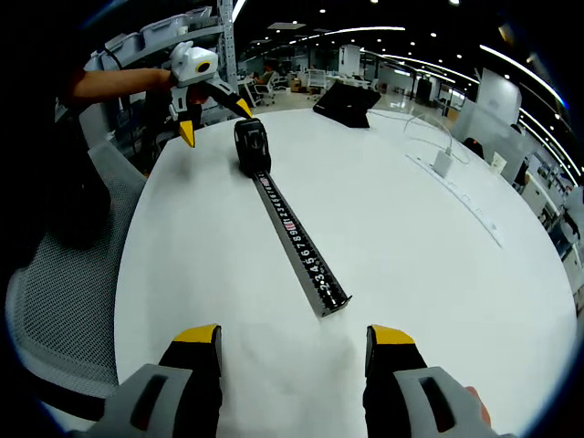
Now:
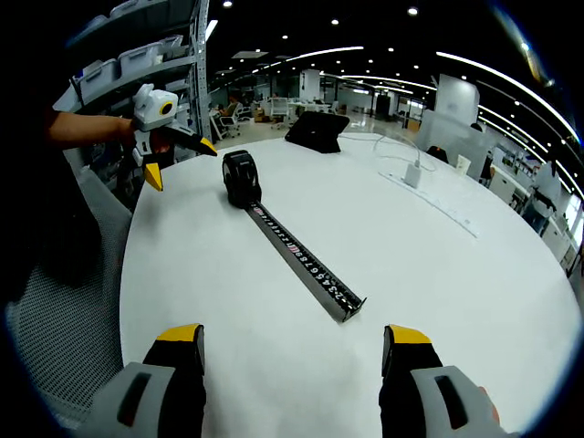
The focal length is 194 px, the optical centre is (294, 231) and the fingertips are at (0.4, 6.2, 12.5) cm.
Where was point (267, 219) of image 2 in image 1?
[271, 191]
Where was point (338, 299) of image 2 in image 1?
[322, 290]
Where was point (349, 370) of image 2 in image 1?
[331, 367]
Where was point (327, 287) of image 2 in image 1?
[313, 275]
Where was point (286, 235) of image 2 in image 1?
[286, 210]
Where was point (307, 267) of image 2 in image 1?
[298, 249]
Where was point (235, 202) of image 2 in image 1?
[245, 170]
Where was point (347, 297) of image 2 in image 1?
[332, 289]
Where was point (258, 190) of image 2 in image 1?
[268, 160]
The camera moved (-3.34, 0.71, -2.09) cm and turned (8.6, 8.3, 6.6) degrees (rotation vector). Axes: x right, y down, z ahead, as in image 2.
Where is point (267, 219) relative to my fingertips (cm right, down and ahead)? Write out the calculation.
In image 1: (271, 191)
Lens distortion: small
Without the rotation = (271, 191) rotated by (-8.6, -8.3, -6.6) degrees = (240, 224)
Shift in x = 240 - 267 = -27 px
Pixels from centre = 240 - 294 = -54 px
Depth = (focal length * move right - pixels from centre * move ahead) / shift = (194 * (-3.34) - (-54) * (-2.09)) / (-27) = (-647.96 - 112.86) / (-27) = -760.82 / (-27) = 28.2 cm
Right of the camera = (x - centre x) * depth / focal length = (267 - 294) * 28.2 / 194 = -3.9 cm
Down from the camera = (y - centre y) * depth / focal length = (219 - 231) * 28.2 / 194 = -1.7 cm
Offset = (right, down, depth) - fingertips = (-3.9, -1.7, 28.2) - (0.4, 6.2, 12.5) = (-4.3, -7.9, 15.7) cm
Would closing now pinch that exact spot? no
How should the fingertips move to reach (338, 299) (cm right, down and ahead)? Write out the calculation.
In image 1: (322, 290)
Lens distortion: small
Without the rotation = (322, 290) rotated by (-8.6, -8.3, -6.6) degrees = (303, 320)
Shift in x = 303 - 338 = -35 px
Pixels from centre = 303 - 294 = 9 px
Depth = (focal length * move right - pixels from centre * move ahead) / shift = (194 * (-3.34) - 9 * (-2.09)) / (-35) = (-647.96 - (-18.81)) / (-35) = -629.15 / (-35) = 18.0 cm
Right of the camera ≈ 4.3 cm
Down from the camera ≈ 6.8 cm
Offset = (right, down, depth) - fingertips = (4.3, 6.8, 18.0) - (0.4, 6.2, 12.5) = (3.9, 0.6, 5.5) cm
Would closing now pinch that exact spot? no
